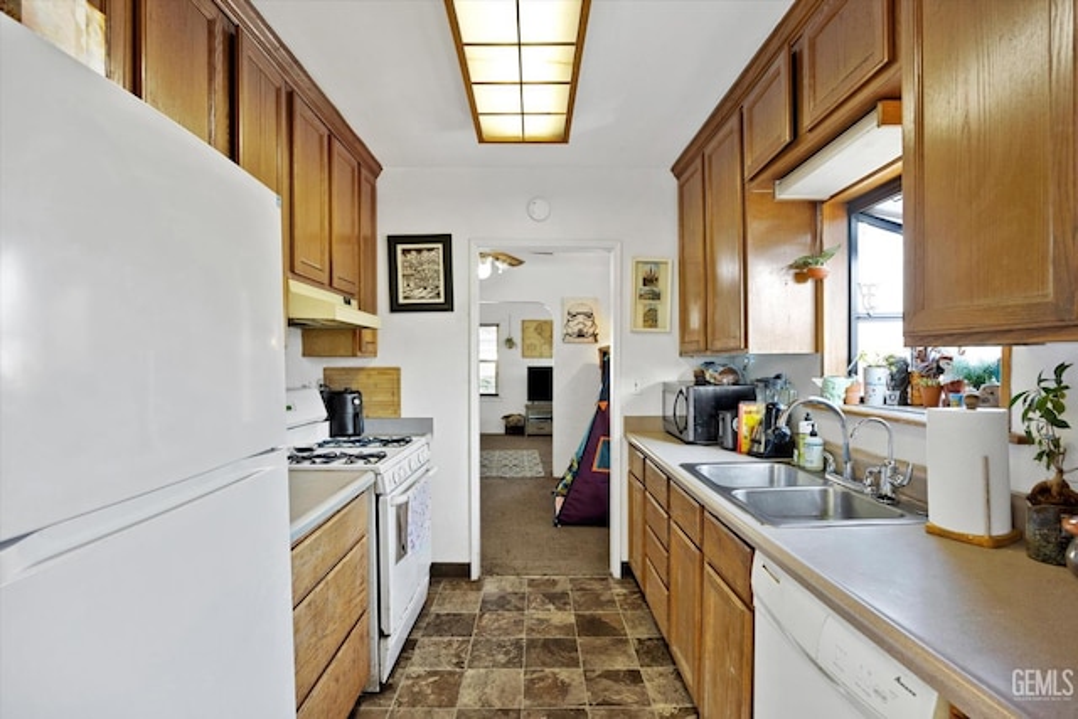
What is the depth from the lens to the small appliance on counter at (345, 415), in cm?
284.6
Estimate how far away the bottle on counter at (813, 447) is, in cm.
202.0
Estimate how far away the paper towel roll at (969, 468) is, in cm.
117.8
